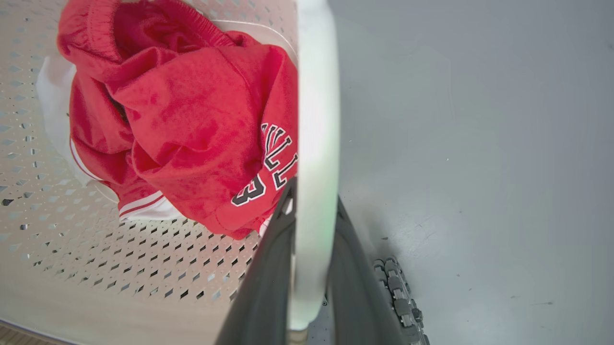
How far away from the viewer does the spot at (526, 119) sit?

37.8 centimeters

Less than 80 centimeters between the lens and the spot at (440, 308)?

yes

From where this photo was taken, how far away is the spot at (491, 301)?

42.7 centimeters

i need the depth for the spot at (529, 239)

39.7 centimeters

